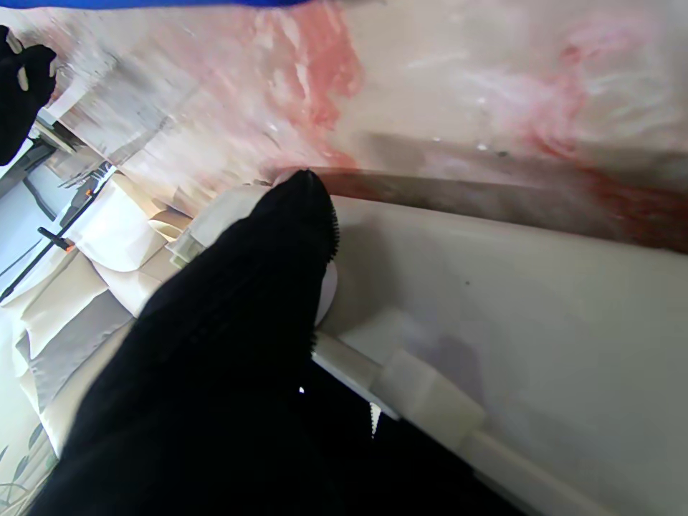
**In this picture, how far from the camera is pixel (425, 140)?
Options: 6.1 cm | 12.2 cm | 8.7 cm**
12.2 cm

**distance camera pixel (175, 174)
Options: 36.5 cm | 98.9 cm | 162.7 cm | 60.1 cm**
36.5 cm

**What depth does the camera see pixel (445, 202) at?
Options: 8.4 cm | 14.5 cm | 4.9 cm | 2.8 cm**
14.5 cm

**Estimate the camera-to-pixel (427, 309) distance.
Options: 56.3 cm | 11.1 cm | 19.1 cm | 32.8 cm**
11.1 cm

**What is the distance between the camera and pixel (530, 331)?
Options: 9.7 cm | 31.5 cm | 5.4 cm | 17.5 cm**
9.7 cm

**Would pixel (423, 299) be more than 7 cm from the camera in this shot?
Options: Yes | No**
Yes

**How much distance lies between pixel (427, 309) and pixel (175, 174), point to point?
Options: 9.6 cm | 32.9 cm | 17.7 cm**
32.9 cm

